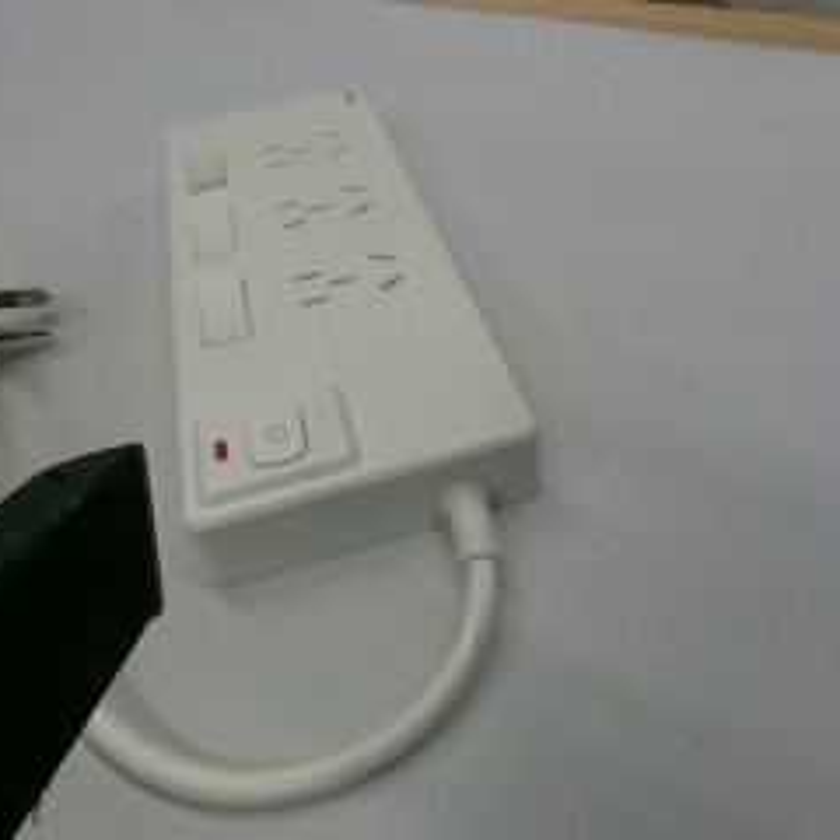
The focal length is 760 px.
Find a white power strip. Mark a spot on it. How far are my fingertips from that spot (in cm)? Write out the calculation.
Where the fingertips would meet: at (496, 464), depth ≈ 11.2 cm
White power strip: at (351, 404), depth ≈ 19.2 cm
Ahead = object depth - fingertip depth = 19.2 - 11.2 = 8.0 cm
Right of the fingertips ≈ -3.0 cm
Down from the fingertips ≈ -1.0 cm
Total distance = sqrt(ahead^2 + right^2 + down^2) = sqrt(8.0^2 + (-3.0)^2 + (-1.0)^2) = 8.6 cm
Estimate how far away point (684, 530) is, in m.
0.186
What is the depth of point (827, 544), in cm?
17.9
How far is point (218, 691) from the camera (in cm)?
17.0
